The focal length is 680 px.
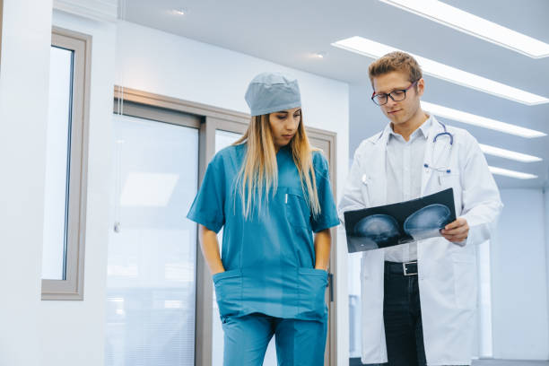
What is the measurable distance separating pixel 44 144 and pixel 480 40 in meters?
4.03

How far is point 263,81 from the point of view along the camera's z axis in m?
1.88

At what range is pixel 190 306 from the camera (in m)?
4.72

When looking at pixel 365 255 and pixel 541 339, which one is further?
pixel 541 339

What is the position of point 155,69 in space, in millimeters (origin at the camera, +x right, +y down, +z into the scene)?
(-789, -753, 4539)

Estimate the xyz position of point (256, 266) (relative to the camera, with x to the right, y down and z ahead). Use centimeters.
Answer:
(-5, 22, 178)

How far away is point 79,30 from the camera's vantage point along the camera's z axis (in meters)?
3.71

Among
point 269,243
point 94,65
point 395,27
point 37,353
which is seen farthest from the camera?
point 395,27

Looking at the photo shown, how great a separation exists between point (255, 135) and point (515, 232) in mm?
9837

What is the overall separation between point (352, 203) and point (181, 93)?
287 centimetres

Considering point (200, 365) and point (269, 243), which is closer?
point (269, 243)

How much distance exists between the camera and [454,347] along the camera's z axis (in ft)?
5.83

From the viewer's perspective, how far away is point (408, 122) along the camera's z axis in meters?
1.96

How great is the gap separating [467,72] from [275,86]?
4.02 m

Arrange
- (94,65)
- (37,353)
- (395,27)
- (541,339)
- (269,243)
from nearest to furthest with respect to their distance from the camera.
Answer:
(37,353) → (269,243) → (94,65) → (395,27) → (541,339)

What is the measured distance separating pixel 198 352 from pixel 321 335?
3034 millimetres

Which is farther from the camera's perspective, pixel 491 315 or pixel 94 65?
pixel 491 315

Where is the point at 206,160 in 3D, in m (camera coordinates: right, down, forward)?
(-0.48, -0.16, 4.82)

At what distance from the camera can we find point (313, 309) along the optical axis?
5.83 ft

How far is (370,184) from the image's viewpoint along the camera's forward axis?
77.5 inches

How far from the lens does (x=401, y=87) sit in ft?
6.25

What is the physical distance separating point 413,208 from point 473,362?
842 centimetres

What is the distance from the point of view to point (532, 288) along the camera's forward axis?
35.1 feet
